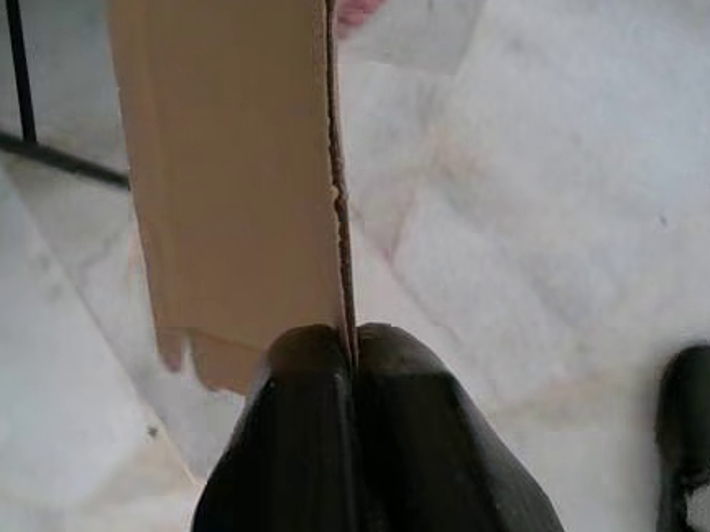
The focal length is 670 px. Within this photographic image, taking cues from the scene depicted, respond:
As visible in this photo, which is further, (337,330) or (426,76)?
(426,76)

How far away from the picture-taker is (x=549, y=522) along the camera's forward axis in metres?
0.066

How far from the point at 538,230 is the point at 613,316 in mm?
108

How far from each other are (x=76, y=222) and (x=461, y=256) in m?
0.477

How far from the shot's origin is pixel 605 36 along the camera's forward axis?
0.697 meters

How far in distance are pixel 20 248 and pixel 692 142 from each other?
779mm

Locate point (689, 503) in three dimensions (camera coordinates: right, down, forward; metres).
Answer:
(0.271, 0.194, 0.560)

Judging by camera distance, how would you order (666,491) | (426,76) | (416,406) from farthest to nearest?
(426,76), (666,491), (416,406)

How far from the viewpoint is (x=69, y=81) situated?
2.815 ft

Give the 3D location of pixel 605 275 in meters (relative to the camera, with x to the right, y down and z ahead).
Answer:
(0.235, 0.009, 0.655)

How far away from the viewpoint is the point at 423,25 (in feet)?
2.463

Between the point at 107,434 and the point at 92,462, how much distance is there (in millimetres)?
40

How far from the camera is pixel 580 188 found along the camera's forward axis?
0.678 m

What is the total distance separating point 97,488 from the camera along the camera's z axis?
2.472 feet

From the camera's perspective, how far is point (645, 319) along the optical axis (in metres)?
0.641

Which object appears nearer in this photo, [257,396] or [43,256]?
[257,396]

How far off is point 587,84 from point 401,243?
24.0cm

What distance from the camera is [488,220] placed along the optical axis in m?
0.694

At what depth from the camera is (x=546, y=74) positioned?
706 millimetres

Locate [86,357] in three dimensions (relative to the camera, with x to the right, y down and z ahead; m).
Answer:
(-0.329, 0.111, 0.785)

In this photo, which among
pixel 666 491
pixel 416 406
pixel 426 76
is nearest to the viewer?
pixel 416 406

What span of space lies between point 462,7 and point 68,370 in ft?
2.039

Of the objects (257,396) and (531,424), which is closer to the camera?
(257,396)
